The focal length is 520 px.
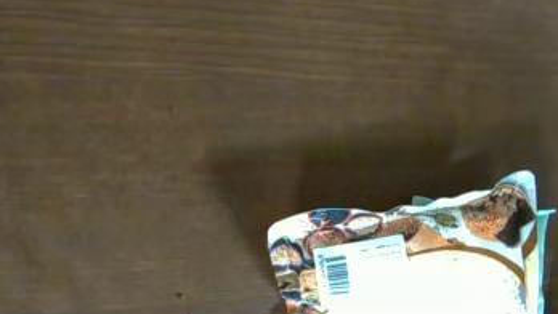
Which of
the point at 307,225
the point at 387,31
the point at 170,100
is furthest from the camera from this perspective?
the point at 387,31

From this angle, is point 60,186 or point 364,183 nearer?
point 60,186

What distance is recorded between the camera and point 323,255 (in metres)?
0.28

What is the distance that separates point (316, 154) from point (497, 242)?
0.11m

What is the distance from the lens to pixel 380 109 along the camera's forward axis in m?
0.32

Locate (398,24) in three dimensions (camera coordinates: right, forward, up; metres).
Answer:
(0.072, 0.317, 0.079)

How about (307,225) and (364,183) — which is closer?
(307,225)

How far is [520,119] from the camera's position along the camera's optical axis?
0.33 meters

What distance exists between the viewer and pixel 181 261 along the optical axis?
0.30 meters

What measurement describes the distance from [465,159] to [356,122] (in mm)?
76

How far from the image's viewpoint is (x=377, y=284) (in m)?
0.28

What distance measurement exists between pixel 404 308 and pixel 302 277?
61mm

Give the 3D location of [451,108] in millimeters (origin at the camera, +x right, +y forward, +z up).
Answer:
(107, 325, 30)

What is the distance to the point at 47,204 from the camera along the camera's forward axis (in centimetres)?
28.5

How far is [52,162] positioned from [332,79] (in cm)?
16.5

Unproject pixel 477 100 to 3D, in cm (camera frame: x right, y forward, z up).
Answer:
(12.4, 32.8, 3.6)

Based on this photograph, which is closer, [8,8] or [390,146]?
[8,8]

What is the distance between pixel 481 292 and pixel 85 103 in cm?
24.2

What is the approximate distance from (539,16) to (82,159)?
0.960 ft

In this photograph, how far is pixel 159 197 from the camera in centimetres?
29.5

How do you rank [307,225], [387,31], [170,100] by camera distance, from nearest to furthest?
[307,225] → [170,100] → [387,31]

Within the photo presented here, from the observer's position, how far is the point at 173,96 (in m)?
0.29

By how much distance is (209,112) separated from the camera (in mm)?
299
